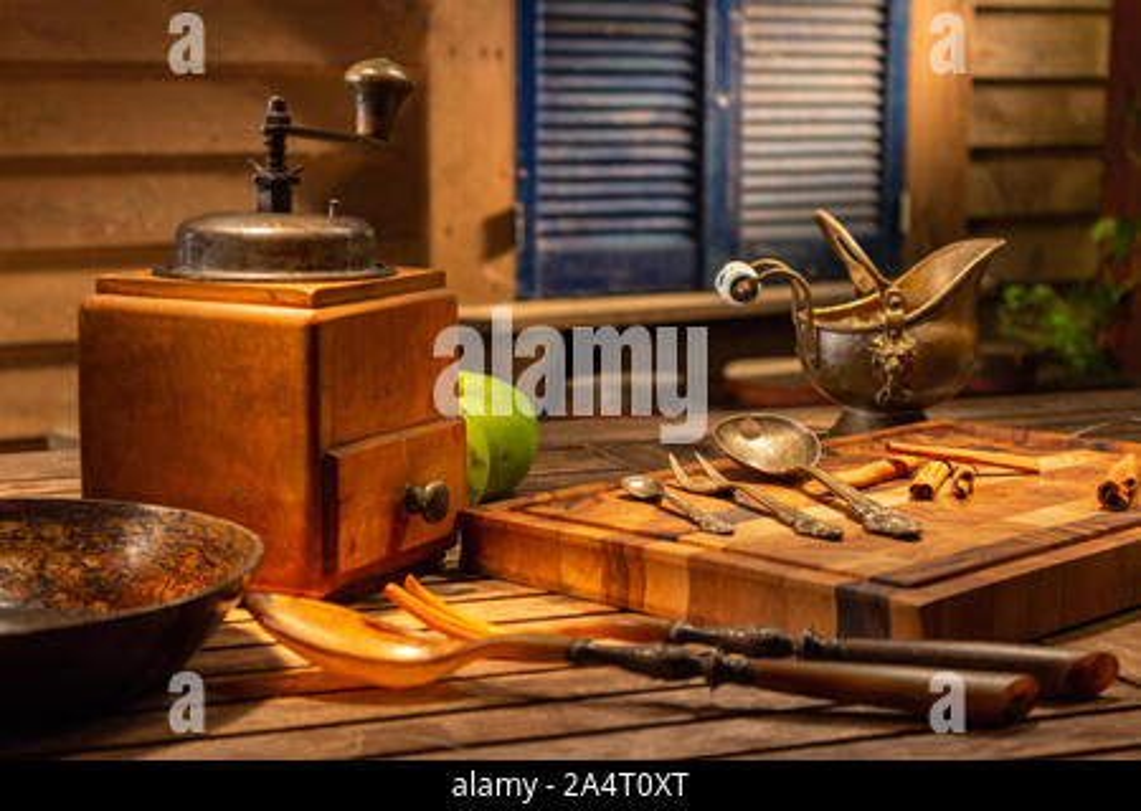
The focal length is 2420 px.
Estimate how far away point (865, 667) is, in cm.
84.1
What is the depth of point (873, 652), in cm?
86.0
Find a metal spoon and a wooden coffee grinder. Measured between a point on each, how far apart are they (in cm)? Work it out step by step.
Metal spoon: pixel (802, 459), depth ≈ 108.2 cm
Wooden coffee grinder: pixel (282, 378), depth ≈ 94.8 cm
Gap across the image ≈ 21.9 cm
Depth gap = 108.2 - 94.8 = 13.4 cm
Total distance = √(gap across the image² + depth gap²) = √(21.9² + 13.4²) = 25.7 cm
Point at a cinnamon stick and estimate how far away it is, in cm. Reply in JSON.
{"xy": [969, 457], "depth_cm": 113.1}
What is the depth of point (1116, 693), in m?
0.87
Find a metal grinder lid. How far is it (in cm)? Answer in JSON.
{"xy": [275, 249], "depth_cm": 97.5}
